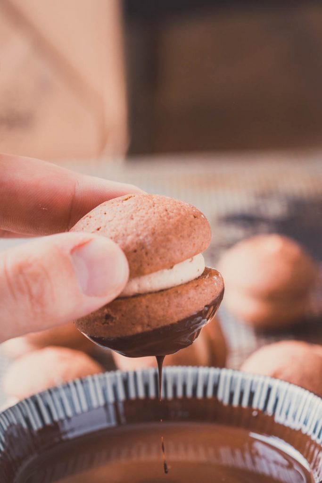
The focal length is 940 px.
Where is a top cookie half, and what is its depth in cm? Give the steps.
Location: (149, 230)
Edge pixels: (80, 220), (209, 239)
Span in the image = √((209 − 80)² + (239 − 220)²) = 130 px
True span ≈ 3.4 cm
Depth = focal length × true span / span in the image = 940 × 3.4 / 130 = 24.6 cm
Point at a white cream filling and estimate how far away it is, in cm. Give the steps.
Location: (165, 277)
Edge pixels: (120, 295), (204, 263)
Span in the image = √((204 − 120)² + (295 − 263)²) = 90 px
True span ≈ 2.3 cm
Depth = focal length × true span / span in the image = 940 × 2.3 / 90 = 24.0 cm
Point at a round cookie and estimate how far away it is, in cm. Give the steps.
Location: (150, 258)
Edge pixels: (153, 355), (155, 195)
Span in the image = √((155 − 153)² + (355 − 195)²) = 160 px
True span ≈ 4.1 cm
Depth = focal length × true span / span in the image = 940 × 4.1 / 160 = 24.1 cm
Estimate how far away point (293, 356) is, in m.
0.320
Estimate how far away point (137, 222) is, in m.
0.241
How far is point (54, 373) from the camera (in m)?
0.327
